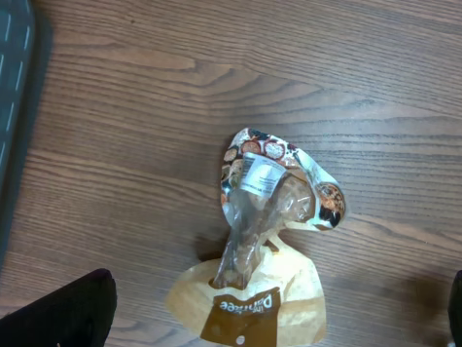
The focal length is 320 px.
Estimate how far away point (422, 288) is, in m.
0.343
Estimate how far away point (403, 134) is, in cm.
32.9
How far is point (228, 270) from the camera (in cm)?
29.1
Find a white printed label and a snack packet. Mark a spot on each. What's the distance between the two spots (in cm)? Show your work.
White printed label: at (262, 173), depth ≈ 29.0 cm
Snack packet: at (244, 298), depth ≈ 28.9 cm
Gap across the image ≈ 11.5 cm
Depth gap = 29.0 - 28.9 = 0.1 cm
Straight-line distance = √(gap across the image² + depth gap²) = √(11.5² + 0.1²) = 11.5 cm
